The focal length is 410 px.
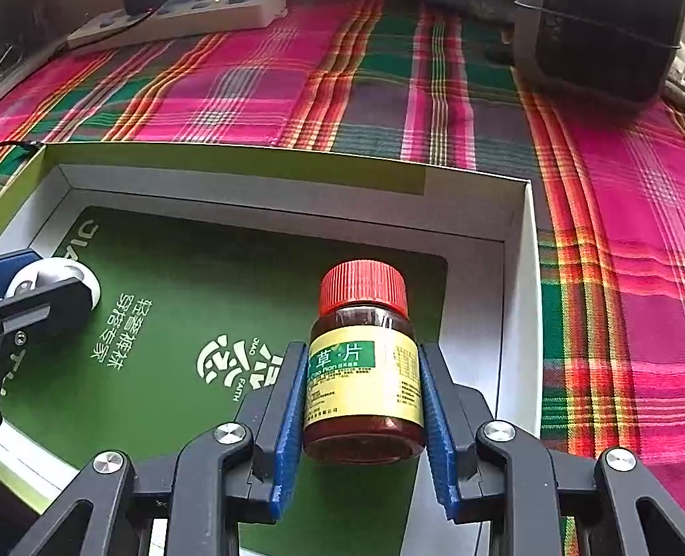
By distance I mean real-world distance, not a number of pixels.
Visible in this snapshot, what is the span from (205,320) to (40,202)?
134mm

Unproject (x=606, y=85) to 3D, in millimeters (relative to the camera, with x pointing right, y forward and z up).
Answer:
(176, 208, 126)

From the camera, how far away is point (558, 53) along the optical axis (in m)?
0.207

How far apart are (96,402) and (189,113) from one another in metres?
0.186

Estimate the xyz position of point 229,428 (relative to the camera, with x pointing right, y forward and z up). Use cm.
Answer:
(-2.4, 8.2, -3.2)

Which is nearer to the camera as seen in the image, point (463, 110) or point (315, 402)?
point (315, 402)

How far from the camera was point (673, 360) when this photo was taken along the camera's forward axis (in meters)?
0.126

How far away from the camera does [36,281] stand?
0.440 feet

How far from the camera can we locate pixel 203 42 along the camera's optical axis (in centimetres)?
31.0

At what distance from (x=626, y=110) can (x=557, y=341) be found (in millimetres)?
205

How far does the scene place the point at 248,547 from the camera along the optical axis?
0.339 ft

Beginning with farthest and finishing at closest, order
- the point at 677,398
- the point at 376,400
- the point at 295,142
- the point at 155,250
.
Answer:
the point at 295,142 > the point at 155,250 > the point at 677,398 > the point at 376,400

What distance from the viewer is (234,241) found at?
0.554 feet

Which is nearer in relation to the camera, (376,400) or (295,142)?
(376,400)

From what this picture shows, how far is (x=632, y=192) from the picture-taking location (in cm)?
18.1

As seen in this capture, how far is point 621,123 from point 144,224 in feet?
0.988

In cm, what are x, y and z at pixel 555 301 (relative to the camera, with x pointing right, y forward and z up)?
(8.4, 14.7, -1.0)

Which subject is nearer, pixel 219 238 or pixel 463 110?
pixel 219 238

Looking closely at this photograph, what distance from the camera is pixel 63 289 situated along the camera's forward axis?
12.8 centimetres

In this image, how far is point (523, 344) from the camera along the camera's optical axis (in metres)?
0.112

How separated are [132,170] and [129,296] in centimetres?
6.3

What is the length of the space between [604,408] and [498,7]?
13.92 inches

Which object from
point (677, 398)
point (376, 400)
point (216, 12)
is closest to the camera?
point (376, 400)
